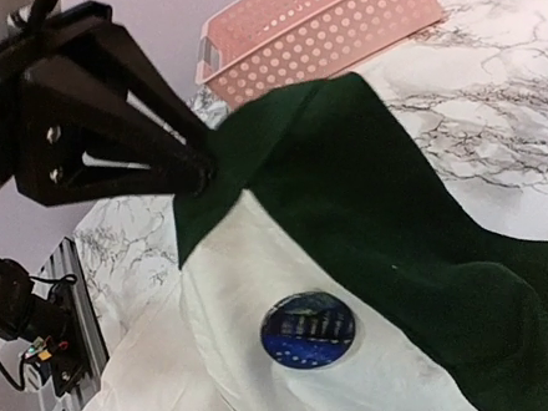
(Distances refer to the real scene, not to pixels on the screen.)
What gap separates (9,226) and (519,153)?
73.2cm

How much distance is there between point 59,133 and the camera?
15.3 centimetres

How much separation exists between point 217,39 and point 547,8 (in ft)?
1.434

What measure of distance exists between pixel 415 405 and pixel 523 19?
388 mm

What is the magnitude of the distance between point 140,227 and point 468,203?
1.286 ft

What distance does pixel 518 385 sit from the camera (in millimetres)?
184

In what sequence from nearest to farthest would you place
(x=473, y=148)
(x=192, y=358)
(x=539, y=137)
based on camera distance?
(x=539, y=137) → (x=473, y=148) → (x=192, y=358)

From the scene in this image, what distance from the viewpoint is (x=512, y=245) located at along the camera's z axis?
244 mm

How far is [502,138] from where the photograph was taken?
299 millimetres

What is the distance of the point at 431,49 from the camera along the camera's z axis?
0.410 m

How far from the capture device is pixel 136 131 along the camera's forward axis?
14.9cm

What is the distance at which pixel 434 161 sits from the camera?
1.069ft

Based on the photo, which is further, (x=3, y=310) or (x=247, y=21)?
(x=247, y=21)

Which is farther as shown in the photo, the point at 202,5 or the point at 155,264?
the point at 202,5

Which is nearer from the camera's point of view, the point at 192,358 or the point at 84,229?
the point at 192,358

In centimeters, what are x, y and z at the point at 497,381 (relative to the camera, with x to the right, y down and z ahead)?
(11.9, 9.3, 19.1)

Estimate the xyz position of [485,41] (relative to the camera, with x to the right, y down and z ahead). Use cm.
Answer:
(20.9, -17.0, 37.2)

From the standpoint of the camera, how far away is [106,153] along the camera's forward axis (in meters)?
0.172

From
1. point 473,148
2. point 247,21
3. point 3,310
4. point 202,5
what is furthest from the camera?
point 202,5

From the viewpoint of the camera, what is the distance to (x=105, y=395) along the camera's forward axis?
38.8cm

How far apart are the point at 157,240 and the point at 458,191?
13.11 inches

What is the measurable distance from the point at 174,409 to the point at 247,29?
52.8cm

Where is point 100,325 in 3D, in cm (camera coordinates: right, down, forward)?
(-20.6, 13.7, 45.8)
